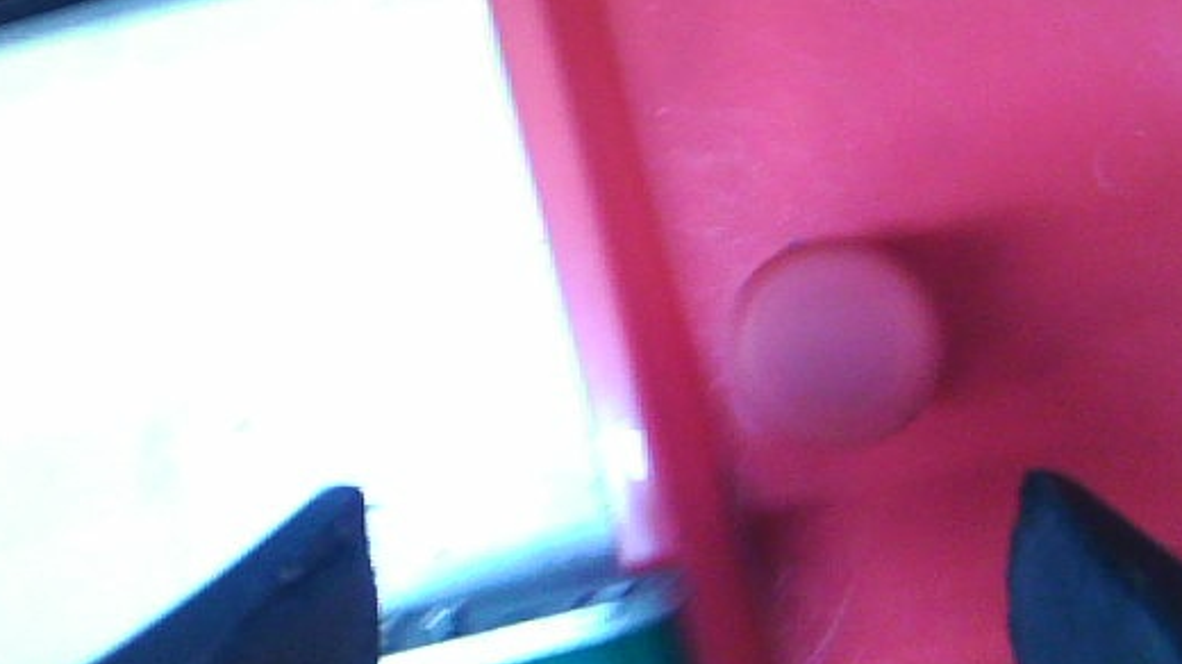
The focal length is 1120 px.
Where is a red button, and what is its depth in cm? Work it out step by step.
Location: (833, 342)
Endpoints: (734, 343), (943, 352)
Size in the image = √((943 − 734)² + (352 − 343)²) = 209 px
True size ≈ 3.6 cm
Depth = focal length × true size ÷ size in the image = 1120 × 3.6 ÷ 209 = 19.3 cm
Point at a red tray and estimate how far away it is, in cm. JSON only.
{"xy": [1151, 37], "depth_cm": 26.5}
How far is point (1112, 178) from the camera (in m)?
0.264
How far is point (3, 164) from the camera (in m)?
0.293
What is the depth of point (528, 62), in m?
0.251
